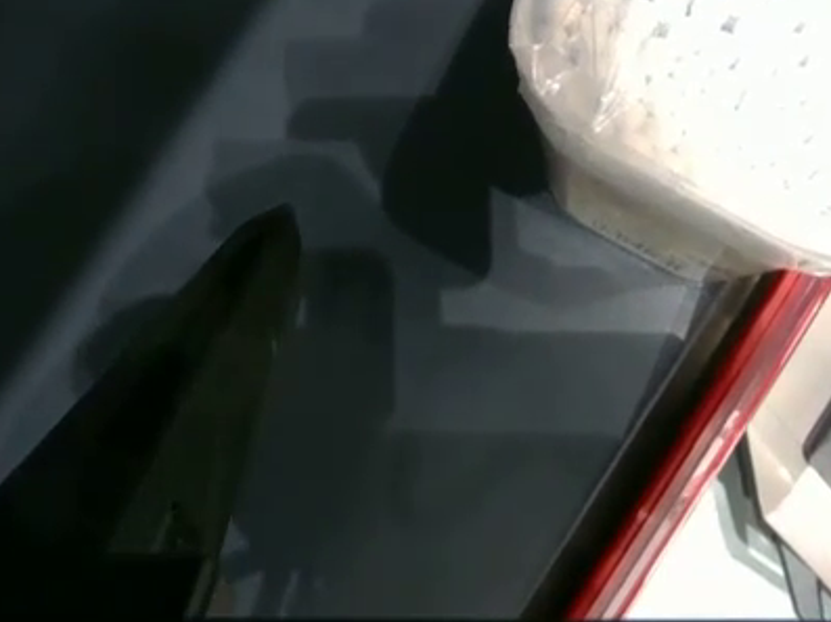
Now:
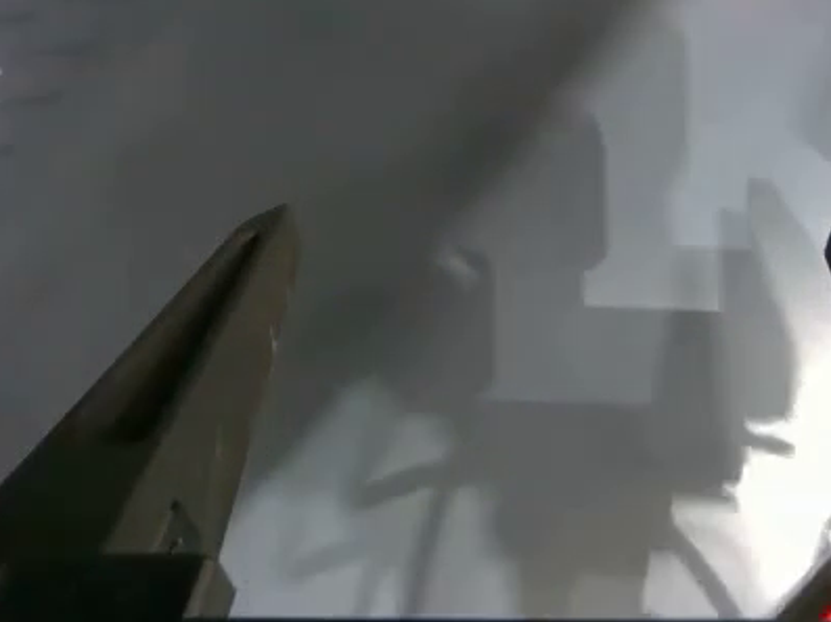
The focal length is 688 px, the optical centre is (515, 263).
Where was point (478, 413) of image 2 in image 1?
hidden
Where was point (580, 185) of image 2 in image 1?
[263, 131]
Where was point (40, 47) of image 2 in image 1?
out of view
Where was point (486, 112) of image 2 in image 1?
[140, 56]
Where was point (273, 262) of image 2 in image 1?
on the gripper
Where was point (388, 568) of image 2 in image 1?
out of view
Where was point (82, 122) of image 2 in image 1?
out of view
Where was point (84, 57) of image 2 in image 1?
out of view
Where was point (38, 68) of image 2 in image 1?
out of view
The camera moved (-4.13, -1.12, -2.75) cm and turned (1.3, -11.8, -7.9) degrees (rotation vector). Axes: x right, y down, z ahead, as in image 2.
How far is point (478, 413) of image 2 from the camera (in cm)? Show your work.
Same point in image 1: hidden, so can't triangulate
Depth by eye ≈ 20.4 cm
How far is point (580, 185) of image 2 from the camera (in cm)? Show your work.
Same point in image 1: (263, 131)
Lens distortion: small
With the camera's turn undone = (263, 131) rotated by (-1.3, 11.8, 7.9) degrees = (433, 131)
Shift in x = 433 - 580 = -147 px
Pixels from centre = 433 - 515 = -82 px
Depth = (focal length * move right - pixels from centre * move ahead) / shift = (688 * (-4.13) - (-82) * (-2.75)) / (-147) = (-2841.44 - 225.5) / (-147) = -3066.94 / (-147) = 20.9 cm
